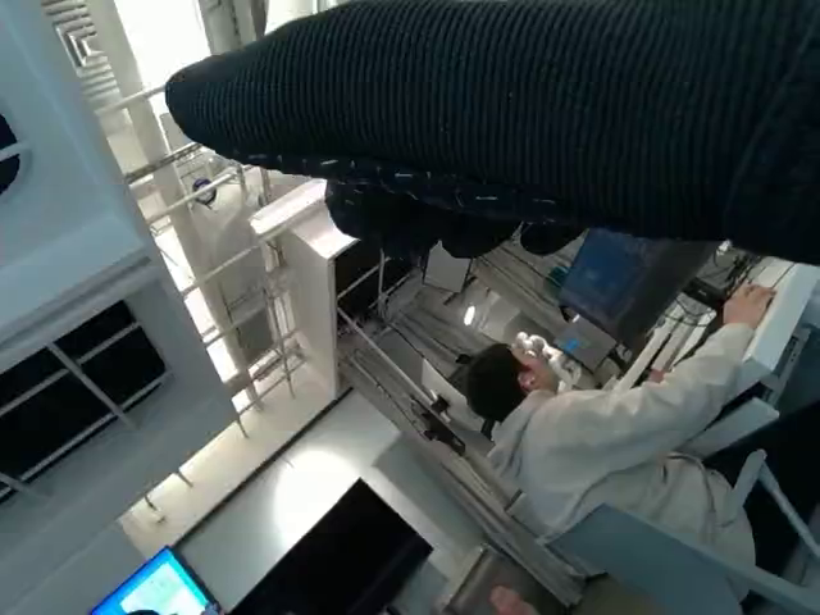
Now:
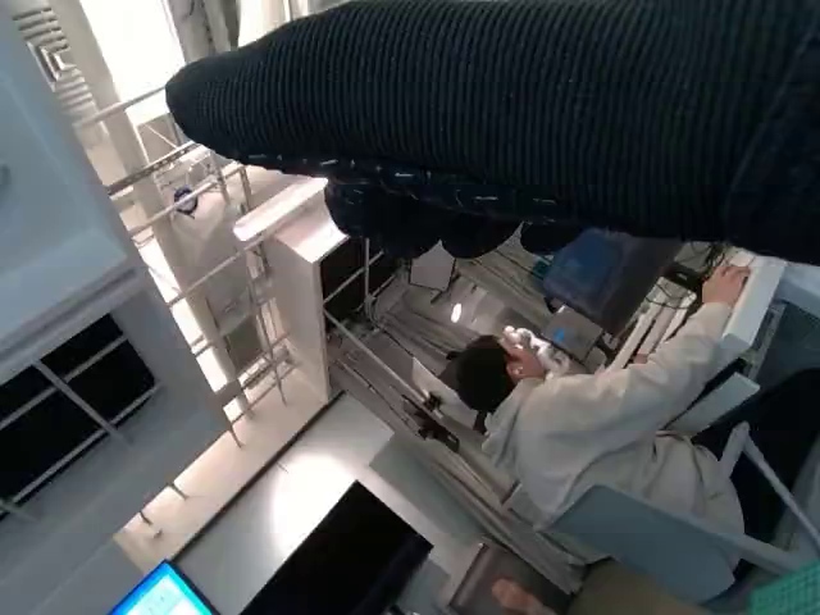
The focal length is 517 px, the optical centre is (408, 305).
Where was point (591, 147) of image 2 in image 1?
on the gripper
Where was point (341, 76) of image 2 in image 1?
moved
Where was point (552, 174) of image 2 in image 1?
on the gripper
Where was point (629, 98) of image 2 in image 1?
on the gripper
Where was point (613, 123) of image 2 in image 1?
on the gripper
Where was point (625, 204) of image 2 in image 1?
on the gripper
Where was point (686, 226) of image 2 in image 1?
on the gripper
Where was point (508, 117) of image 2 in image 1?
on the gripper
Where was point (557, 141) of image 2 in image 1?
on the gripper
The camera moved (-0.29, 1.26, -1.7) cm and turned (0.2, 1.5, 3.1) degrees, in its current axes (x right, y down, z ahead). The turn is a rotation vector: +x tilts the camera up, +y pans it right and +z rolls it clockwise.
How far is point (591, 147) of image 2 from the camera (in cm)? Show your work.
In image 1: it moves with the camera, so can't triangulate
Depth by eye ≈ 5.8 cm
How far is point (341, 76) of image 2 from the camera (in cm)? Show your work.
In image 1: it moved, so can't triangulate
Depth by eye ≈ 6.9 cm
